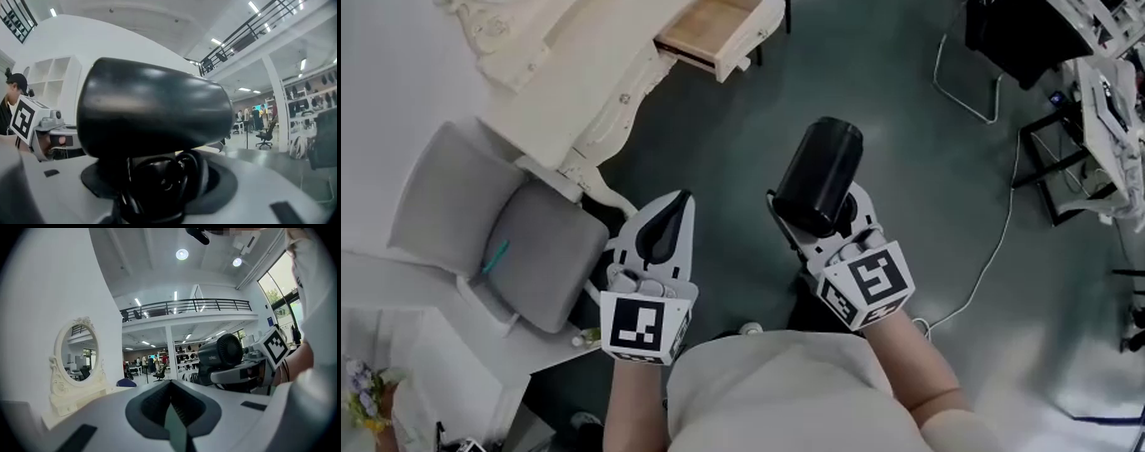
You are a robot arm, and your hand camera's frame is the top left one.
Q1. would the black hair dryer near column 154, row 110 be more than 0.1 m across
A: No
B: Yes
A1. A

